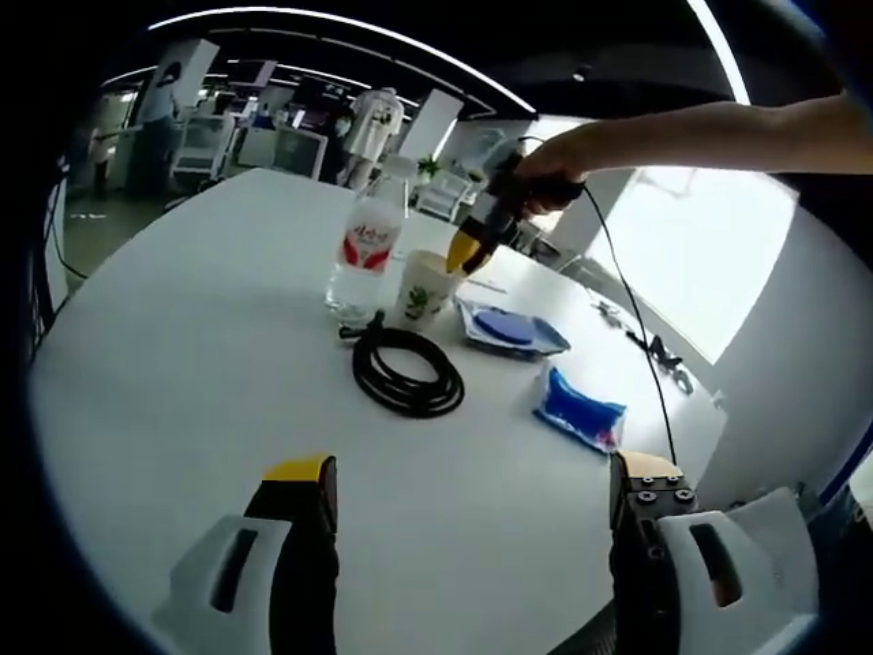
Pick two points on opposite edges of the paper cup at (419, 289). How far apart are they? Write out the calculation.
Actual size ~ 5.4 cm
Edges: (403, 278), (442, 306)
Size in the image = sqrt((442 - 403)**2 + (306 - 278)**2) = 48 px
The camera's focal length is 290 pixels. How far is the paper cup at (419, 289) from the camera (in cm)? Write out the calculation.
Distance from the camera = focal length * actual size / size in the image = 290 * 5.4 / 48 = 32.6 cm
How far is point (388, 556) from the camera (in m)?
0.128
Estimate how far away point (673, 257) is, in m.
2.027
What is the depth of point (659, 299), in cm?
212.5
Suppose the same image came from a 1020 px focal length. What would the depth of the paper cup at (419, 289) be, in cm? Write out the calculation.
Distance from the camera = focal length * actual size / size in the image = 1020 * 5.4 / 48 = 114.8 cm
